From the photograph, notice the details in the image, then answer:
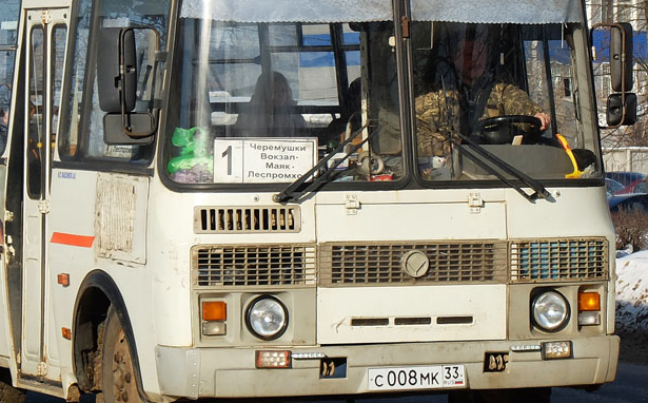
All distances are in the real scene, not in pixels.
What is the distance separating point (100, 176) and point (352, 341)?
1674 millimetres

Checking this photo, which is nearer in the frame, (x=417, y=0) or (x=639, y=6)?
(x=417, y=0)

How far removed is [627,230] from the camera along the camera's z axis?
26187mm

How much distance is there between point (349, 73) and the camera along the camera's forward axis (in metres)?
8.35

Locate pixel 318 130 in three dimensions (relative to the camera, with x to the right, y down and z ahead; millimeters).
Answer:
(-25, -340, 8268)

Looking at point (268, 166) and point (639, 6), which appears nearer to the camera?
point (268, 166)

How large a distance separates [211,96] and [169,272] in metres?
0.86

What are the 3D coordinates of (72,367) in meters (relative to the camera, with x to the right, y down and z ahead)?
(-1.34, 0.88, 9.19)

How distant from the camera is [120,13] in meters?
8.91

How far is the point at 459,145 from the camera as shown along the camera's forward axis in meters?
8.41

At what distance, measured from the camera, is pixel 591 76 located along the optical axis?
29.0ft

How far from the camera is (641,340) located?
50.1 ft

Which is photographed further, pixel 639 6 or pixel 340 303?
pixel 639 6

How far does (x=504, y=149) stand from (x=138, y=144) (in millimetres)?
1795

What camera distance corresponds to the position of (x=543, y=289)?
8.44m

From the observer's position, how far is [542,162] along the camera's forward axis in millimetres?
8531

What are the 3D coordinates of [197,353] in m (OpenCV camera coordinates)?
(-0.58, 0.70, 7.97)

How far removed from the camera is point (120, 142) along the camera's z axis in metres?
8.48

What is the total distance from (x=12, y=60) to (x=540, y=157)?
3.35 meters

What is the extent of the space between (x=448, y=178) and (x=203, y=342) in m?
1.42

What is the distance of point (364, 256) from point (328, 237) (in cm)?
20
